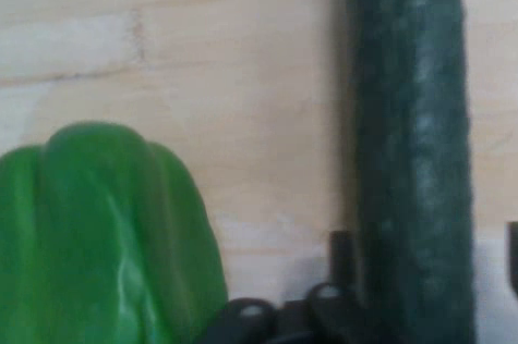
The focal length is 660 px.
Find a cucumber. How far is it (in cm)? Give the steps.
Pixel: (410, 109)
Endpoints: (355, 130), (469, 125)
Size in the image = sqrt((469 - 355)^2 + (130 - 125)^2) = 114 px
Real size: about 3.1 cm
Depth = focal length * real size / size in the image = 660 * 3.1 / 114 = 17.9 cm
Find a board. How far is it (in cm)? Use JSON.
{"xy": [237, 54], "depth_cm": 24.6}
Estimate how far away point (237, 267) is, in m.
0.23
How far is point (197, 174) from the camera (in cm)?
24.0
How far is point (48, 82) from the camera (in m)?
0.25
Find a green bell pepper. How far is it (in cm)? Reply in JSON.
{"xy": [84, 262], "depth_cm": 17.9}
